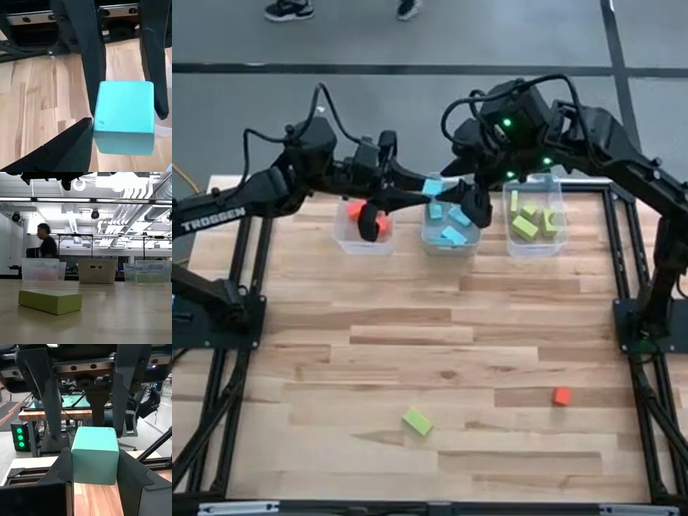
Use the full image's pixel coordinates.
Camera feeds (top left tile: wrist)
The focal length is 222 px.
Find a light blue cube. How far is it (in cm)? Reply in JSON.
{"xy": [124, 125], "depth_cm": 10.8}
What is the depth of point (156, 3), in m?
0.15
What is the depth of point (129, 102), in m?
0.11
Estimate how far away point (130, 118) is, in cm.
11.0
